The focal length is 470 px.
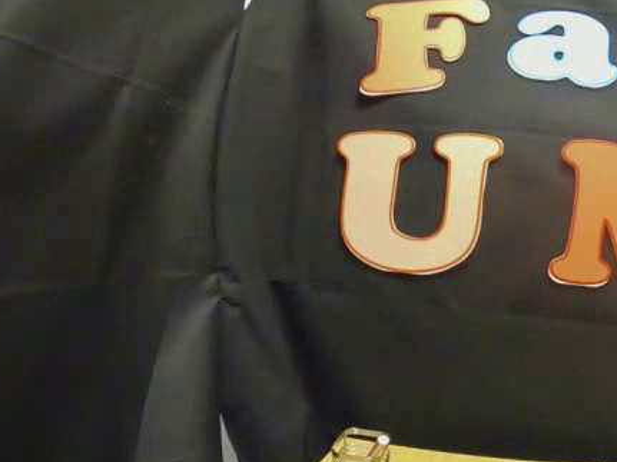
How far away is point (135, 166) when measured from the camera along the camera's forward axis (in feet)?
2.550

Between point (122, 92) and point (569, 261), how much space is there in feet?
2.876

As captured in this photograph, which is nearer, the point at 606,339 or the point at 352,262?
the point at 606,339

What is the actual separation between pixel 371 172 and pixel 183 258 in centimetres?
41.1

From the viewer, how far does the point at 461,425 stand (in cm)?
75.8

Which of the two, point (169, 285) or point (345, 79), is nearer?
point (169, 285)

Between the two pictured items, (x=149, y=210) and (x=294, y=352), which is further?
(x=294, y=352)

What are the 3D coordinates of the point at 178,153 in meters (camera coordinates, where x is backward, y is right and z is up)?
(-0.881, -0.266, 0.177)

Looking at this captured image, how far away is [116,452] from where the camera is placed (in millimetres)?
622

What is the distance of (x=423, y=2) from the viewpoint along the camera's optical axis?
36.87 inches

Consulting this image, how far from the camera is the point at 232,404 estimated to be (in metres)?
0.935

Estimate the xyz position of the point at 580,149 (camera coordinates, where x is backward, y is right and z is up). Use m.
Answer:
(-0.744, 0.493, 0.196)

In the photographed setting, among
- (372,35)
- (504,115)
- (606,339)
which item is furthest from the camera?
(372,35)

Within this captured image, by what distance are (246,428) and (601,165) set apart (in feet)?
3.178

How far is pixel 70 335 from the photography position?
1.996ft

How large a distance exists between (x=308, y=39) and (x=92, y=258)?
73.0cm

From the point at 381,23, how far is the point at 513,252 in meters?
0.666

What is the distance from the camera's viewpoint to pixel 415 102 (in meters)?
0.897

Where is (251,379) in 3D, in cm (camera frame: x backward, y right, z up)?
(-93.3, -13.7, -34.8)

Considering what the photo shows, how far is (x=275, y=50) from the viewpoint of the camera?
1044mm

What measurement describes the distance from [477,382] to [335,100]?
0.724 metres

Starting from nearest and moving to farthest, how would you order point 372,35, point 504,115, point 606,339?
point 606,339 → point 504,115 → point 372,35

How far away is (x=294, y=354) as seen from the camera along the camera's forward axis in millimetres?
952
